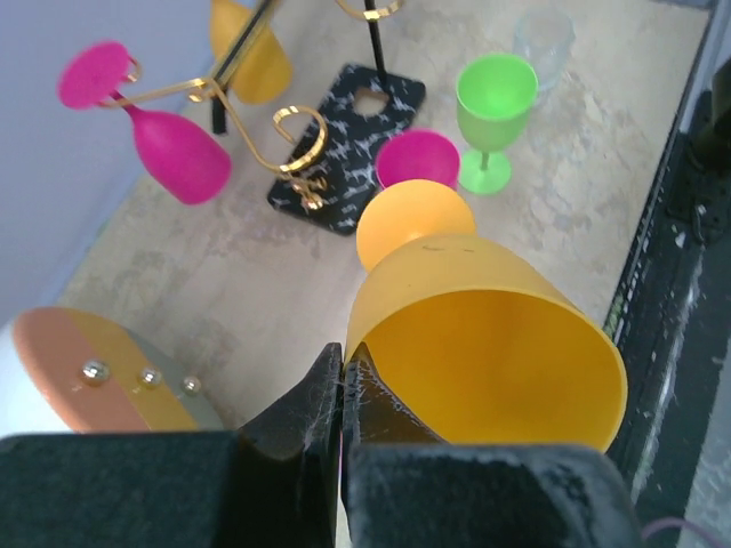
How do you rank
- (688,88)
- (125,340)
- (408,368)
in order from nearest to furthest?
(408,368) < (125,340) < (688,88)

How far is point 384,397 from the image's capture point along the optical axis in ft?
0.316

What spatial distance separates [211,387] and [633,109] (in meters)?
0.687

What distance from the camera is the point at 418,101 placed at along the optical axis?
0.647 metres

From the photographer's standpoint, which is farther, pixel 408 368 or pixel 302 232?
pixel 302 232

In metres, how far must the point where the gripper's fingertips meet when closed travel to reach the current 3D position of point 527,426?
0.075

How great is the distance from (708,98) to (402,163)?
17.67 inches

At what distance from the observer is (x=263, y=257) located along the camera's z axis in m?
0.622

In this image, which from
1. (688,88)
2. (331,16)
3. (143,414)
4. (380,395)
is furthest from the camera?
(331,16)

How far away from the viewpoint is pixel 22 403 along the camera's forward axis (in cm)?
32.3

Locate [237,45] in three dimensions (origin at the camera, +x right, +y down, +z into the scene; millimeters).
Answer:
(-114, -198, 375)

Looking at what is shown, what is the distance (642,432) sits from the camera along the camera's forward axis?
0.481m

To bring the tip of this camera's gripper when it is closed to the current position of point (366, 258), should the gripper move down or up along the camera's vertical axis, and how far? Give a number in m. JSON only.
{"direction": "up", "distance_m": 0.037}

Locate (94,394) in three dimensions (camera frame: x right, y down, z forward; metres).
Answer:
(-0.229, 0.096, 0.363)

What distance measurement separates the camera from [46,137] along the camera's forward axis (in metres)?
0.580

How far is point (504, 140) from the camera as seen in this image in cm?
48.7

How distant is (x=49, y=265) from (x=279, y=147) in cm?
37.7

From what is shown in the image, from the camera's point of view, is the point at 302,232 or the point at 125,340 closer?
the point at 125,340

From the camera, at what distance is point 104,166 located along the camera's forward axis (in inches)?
26.24

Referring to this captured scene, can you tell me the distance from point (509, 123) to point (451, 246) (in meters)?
0.349

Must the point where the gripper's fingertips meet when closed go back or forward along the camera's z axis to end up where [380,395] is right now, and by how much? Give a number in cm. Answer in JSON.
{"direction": "back", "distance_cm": 5.0}

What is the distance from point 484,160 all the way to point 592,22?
0.312 m

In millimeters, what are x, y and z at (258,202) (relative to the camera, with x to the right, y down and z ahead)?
(-165, -110, 652)

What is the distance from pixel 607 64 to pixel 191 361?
2.374 feet

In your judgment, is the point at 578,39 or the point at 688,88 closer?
the point at 688,88

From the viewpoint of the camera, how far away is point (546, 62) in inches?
24.46

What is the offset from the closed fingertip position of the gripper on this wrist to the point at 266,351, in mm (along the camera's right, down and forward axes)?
(-128, 70, 429)
